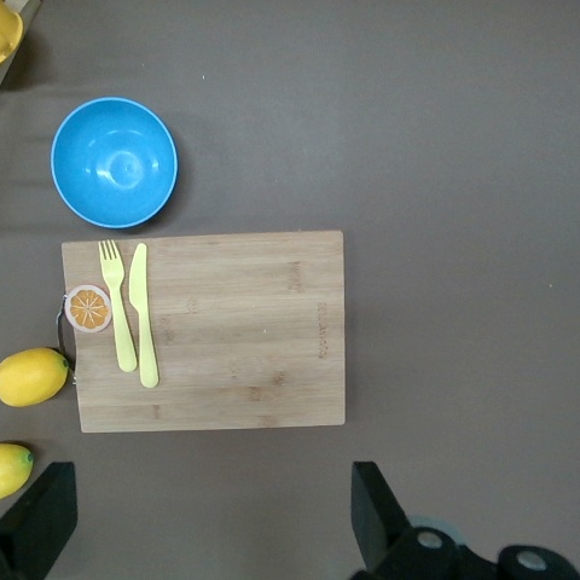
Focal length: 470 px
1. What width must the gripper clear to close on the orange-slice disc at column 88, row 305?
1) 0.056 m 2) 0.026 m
1) 0.056 m
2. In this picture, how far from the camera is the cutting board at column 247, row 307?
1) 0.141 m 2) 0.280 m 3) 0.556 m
3) 0.556 m
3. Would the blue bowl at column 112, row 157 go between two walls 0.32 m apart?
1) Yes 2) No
1) Yes
